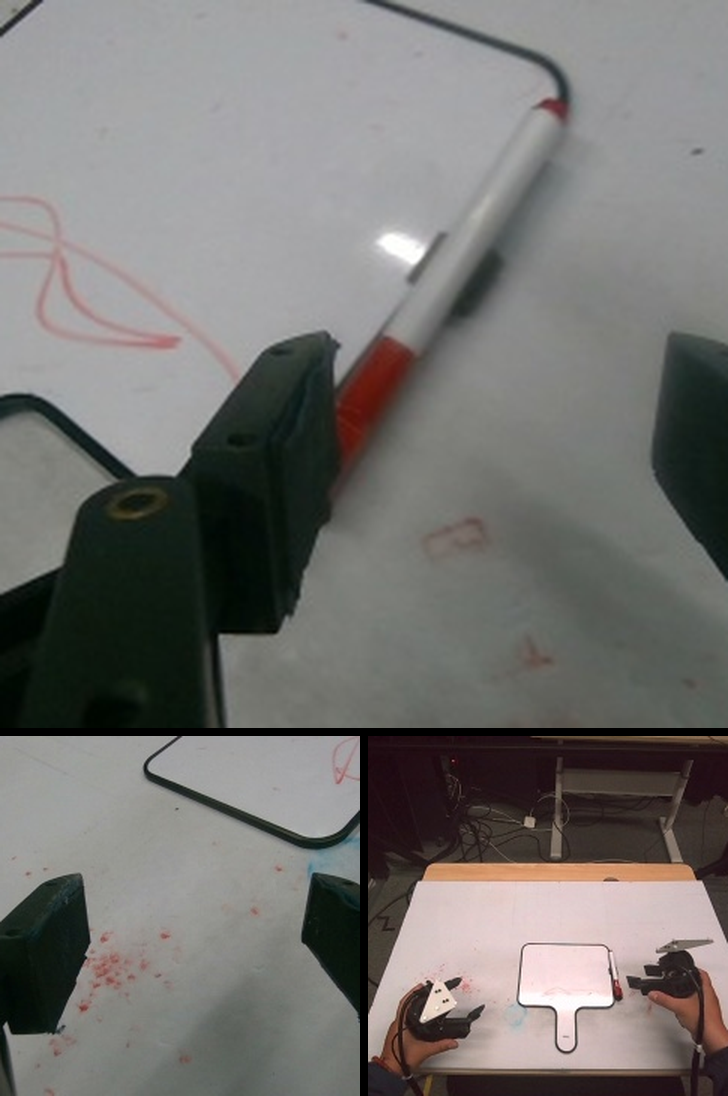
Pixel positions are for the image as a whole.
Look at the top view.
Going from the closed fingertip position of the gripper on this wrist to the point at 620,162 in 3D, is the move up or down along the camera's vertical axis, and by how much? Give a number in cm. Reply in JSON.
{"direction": "up", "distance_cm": 6.1}

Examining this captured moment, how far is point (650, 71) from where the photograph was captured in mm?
180

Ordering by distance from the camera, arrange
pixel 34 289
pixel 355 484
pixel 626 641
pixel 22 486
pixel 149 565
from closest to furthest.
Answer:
pixel 149 565, pixel 626 641, pixel 355 484, pixel 22 486, pixel 34 289

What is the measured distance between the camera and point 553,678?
12.6 cm

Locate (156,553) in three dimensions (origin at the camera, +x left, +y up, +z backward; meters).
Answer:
(0.019, -0.018, -0.065)

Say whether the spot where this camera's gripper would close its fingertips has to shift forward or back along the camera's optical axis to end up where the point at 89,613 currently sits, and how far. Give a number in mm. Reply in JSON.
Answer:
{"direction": "back", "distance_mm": 52}

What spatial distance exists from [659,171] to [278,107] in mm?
115

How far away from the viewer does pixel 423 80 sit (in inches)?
7.73

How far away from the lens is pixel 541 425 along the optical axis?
147mm

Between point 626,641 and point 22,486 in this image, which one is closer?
point 626,641

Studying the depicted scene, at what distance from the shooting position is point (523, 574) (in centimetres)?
13.5

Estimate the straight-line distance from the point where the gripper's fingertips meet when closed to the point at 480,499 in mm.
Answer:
41

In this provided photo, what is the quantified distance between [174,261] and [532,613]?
0.433ft

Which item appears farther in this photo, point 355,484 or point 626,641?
point 355,484

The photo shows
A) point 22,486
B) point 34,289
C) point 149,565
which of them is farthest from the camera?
point 34,289

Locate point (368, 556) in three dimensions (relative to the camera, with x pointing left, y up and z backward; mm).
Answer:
(-1, -42, -146)

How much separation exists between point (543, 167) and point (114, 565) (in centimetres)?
15.1

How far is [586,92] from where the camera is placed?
0.182 meters

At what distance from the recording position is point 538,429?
0.147 metres

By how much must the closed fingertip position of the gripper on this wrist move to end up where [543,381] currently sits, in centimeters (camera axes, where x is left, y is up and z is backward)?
(-2.0, 0.3, -4.1)

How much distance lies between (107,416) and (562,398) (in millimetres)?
114

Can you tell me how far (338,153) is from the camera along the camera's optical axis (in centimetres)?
19.3

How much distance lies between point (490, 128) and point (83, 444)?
136 mm

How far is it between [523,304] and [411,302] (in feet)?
0.091

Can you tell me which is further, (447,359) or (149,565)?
(447,359)

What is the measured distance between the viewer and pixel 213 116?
212 millimetres

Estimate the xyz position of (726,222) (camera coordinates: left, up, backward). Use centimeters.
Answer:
(-9.1, 3.5, -15.5)
